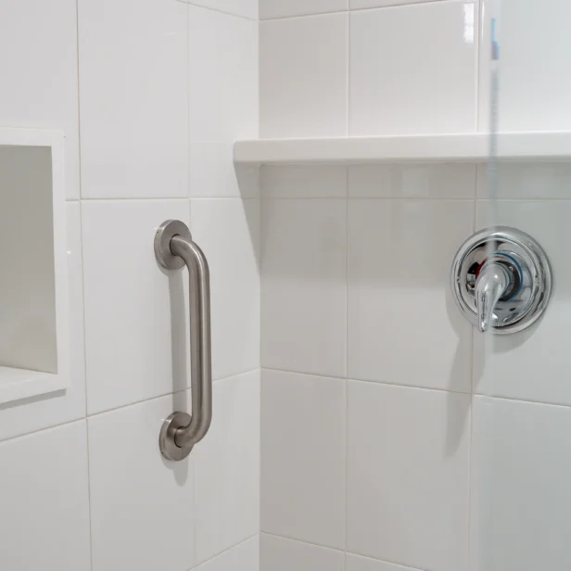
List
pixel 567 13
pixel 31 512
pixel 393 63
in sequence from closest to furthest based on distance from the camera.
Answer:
pixel 567 13, pixel 31 512, pixel 393 63

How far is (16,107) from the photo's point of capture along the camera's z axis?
3.50ft

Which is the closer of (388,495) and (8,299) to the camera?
(8,299)

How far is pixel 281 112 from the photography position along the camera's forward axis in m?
1.54

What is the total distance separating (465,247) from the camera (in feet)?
4.33

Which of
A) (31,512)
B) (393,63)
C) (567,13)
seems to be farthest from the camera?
(393,63)

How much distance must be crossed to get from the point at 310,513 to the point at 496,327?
2.57ft

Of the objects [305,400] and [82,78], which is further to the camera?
[305,400]

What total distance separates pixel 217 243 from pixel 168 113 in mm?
256

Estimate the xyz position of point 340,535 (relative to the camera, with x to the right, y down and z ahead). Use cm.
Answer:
(10, 47, 154)

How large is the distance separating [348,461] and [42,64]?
876 mm

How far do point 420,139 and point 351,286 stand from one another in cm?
32

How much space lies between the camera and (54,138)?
111cm

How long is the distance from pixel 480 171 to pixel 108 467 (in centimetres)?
76

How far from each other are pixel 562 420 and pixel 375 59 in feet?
2.61

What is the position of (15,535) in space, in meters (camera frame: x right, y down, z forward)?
(-0.37, 0.34, 1.10)

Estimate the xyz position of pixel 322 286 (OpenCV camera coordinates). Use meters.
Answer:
(0.07, 0.00, 1.52)

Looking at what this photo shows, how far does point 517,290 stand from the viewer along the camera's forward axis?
89cm

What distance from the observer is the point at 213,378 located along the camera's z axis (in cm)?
148

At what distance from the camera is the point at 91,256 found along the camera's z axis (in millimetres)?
1206

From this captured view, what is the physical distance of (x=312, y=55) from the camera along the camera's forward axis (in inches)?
58.8

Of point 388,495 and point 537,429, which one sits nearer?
point 537,429

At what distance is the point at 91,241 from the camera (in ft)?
3.96
